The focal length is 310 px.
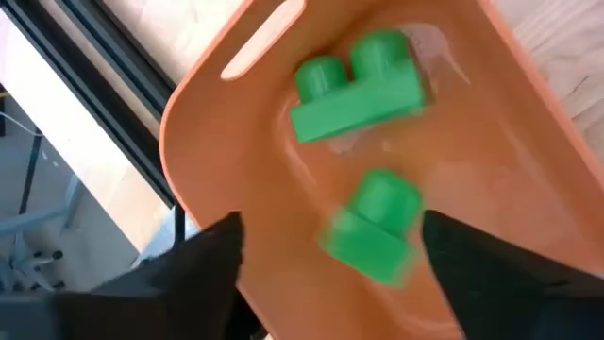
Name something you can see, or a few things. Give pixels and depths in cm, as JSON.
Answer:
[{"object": "orange bin", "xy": [511, 142], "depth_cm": 14.8}]

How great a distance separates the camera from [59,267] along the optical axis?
2598mm

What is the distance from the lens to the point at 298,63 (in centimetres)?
15.6

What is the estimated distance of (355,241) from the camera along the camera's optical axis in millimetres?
162

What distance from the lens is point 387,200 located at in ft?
0.504

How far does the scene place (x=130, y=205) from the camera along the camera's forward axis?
12.34 inches

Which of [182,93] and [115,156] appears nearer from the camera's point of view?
[182,93]

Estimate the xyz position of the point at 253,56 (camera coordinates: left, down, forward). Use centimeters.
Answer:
(3.3, -7.4, 19.4)

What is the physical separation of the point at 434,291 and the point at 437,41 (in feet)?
0.481

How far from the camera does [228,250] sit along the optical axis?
0.087 metres

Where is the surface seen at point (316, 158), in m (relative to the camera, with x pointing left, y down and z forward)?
(-0.008, -0.010, 0.197)

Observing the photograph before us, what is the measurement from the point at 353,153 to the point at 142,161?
0.578ft

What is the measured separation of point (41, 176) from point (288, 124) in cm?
283.6

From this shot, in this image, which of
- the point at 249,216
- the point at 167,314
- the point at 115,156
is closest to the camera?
the point at 167,314

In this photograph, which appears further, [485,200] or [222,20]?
[222,20]

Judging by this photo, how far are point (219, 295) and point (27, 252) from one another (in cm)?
360.1

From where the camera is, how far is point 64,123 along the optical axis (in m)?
0.318

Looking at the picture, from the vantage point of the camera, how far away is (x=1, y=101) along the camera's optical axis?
2.110m
